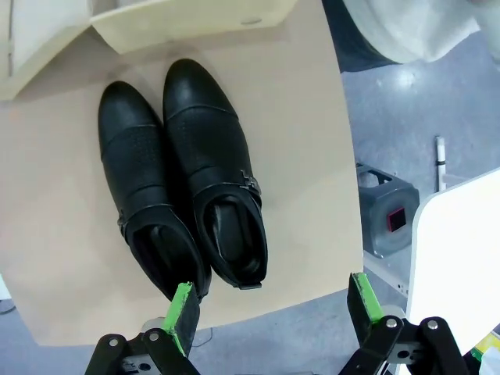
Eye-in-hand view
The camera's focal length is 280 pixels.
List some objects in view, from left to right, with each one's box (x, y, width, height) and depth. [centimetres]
white table: [0, 0, 362, 345]; 34.6 cm
black leather shoe: [98, 82, 113, 218]; 28.6 cm
black leather shoe: [163, 59, 104, 230]; 29.2 cm
gray plastic stool: [356, 163, 64, 95]; 96.1 cm
white table: [406, 170, 94, 185]; 45.8 cm
white marker: [436, 136, 10, 55]; 137.2 cm

